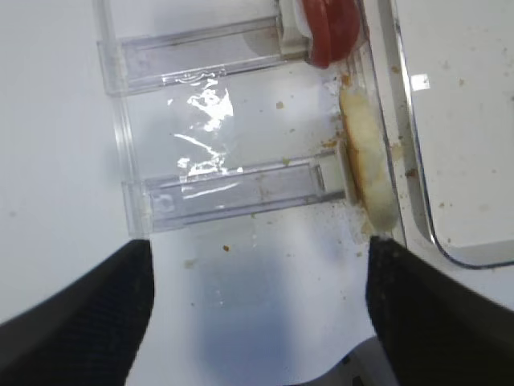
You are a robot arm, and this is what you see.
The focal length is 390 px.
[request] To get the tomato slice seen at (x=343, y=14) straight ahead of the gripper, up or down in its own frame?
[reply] To aim directly at the tomato slice seen at (x=343, y=14), the end effector must shift, in its own frame, up.
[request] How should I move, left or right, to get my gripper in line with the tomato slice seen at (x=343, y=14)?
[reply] Right for the tomato slice seen at (x=343, y=14).
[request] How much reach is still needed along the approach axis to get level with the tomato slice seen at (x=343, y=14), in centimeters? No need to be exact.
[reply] The tomato slice seen at (x=343, y=14) is 14 centimeters ahead.
